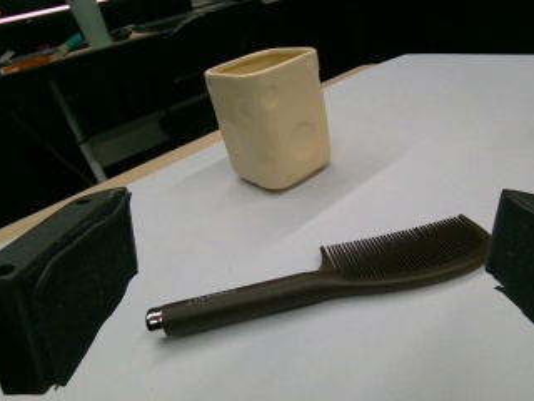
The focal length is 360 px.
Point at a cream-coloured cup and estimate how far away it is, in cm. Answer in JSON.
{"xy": [264, 87], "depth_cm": 28.2}
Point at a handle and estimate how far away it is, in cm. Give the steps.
Pixel: (201, 313)
Endpoints: (150, 326), (336, 281)
Size in the image = √((336 - 150)² + (326 - 281)²) = 191 px
Physical size ≈ 11.1 cm
Depth = focal length × physical size / size in the image = 360 × 11.1 / 191 = 20.9 cm
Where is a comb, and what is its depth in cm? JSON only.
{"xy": [419, 256], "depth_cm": 22.4}
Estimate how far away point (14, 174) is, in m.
1.491
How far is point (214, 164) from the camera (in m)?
0.422
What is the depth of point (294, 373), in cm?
18.2
